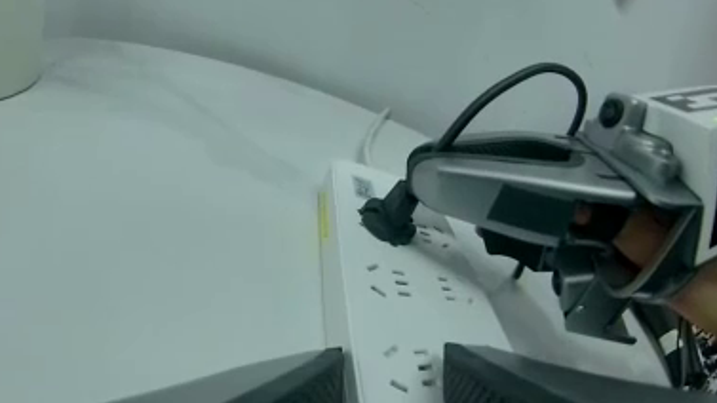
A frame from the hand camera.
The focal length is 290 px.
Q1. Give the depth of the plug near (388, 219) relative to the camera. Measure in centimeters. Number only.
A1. 14.0

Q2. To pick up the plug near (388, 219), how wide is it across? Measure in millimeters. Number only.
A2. 26

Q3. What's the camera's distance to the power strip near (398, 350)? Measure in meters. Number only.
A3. 0.108

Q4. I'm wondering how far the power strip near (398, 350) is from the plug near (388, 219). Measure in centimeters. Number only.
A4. 6.1

